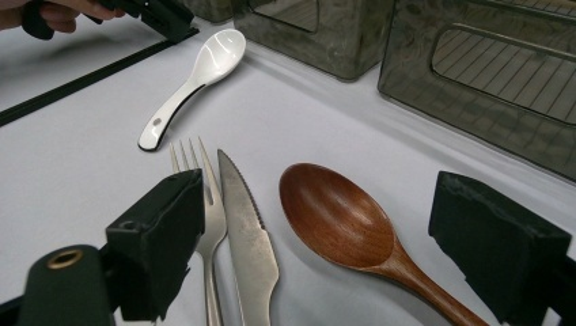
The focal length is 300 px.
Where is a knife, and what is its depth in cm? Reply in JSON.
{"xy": [254, 264], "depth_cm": 14.1}
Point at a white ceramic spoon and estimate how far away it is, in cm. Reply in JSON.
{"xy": [220, 55], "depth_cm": 25.1}
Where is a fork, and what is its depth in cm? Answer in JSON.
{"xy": [215, 234], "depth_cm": 15.3}
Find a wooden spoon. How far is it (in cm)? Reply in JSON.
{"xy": [338, 220], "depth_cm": 14.3}
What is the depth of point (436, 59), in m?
0.175
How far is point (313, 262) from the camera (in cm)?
14.1
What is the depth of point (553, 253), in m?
0.061
